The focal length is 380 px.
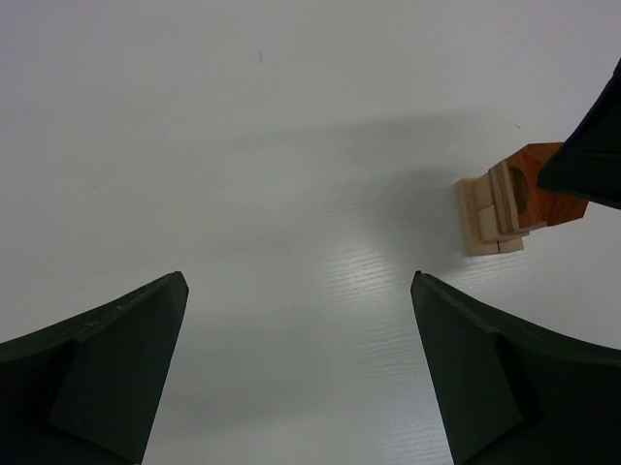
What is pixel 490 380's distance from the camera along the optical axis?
84 millimetres

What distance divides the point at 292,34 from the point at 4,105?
0.303 m

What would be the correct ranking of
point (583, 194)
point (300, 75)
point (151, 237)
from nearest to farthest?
point (583, 194) < point (151, 237) < point (300, 75)

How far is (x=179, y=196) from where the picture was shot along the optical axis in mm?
370

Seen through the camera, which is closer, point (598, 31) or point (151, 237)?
point (151, 237)

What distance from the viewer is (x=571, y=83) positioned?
0.408m

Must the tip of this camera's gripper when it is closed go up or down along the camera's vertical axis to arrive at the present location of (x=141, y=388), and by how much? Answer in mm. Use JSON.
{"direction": "down", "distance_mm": 27}

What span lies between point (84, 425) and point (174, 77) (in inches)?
15.11

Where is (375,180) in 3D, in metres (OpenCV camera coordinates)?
(0.061, -0.052, 0.380)

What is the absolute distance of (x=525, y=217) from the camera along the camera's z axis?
0.963ft

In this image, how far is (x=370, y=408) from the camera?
34.2 cm

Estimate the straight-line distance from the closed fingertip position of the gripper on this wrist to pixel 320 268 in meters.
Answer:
0.214

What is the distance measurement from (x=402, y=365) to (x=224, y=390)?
16.3cm

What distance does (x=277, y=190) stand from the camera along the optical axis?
1.229 feet

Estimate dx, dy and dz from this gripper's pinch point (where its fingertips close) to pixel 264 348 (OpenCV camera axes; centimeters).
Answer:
(-3.9, 8.7, 19.8)

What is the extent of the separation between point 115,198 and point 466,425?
365 millimetres

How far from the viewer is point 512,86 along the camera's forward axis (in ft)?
1.329

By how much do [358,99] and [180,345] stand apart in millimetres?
299

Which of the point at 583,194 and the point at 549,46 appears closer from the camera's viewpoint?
the point at 583,194

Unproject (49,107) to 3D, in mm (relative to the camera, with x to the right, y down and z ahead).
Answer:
(-268, -128, 382)

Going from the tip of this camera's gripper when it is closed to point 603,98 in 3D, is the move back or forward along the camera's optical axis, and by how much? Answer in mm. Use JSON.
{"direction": "forward", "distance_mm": 41}

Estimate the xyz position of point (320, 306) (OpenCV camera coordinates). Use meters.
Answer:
(0.006, 0.069, 0.356)

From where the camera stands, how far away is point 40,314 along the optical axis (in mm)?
345

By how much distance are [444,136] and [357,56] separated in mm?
126

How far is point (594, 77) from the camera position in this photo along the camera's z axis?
411 mm

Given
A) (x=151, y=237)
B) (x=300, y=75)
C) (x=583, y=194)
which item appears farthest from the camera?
(x=300, y=75)

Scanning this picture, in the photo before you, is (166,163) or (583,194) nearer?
(583,194)
